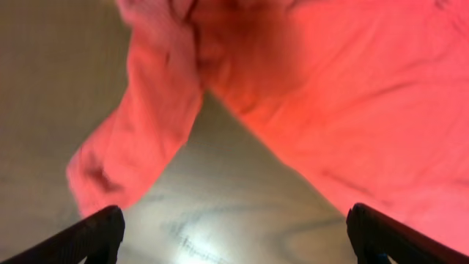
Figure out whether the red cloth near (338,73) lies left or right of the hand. Right.
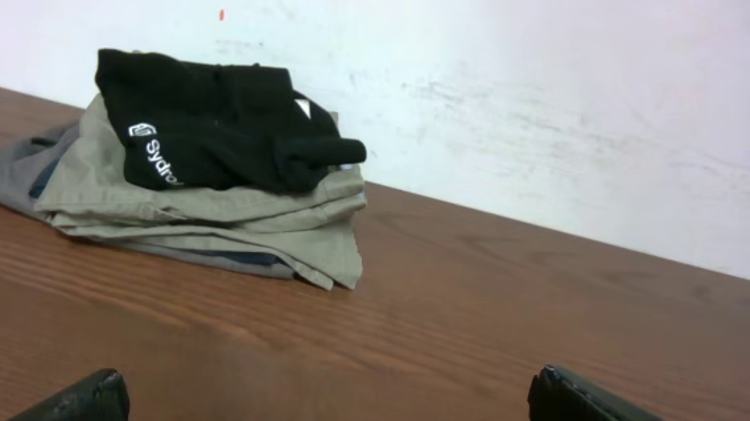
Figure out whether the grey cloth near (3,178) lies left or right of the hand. Left.
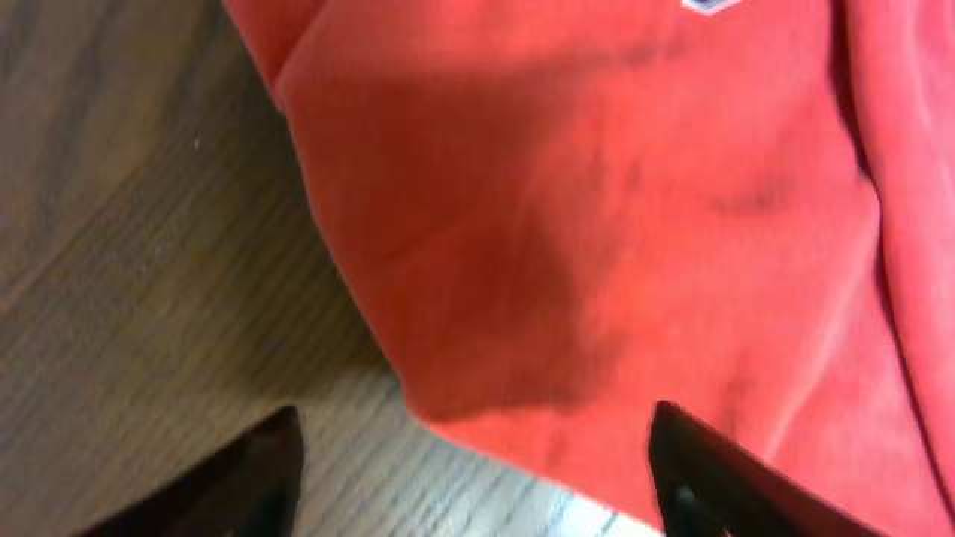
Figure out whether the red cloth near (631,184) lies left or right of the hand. Right.
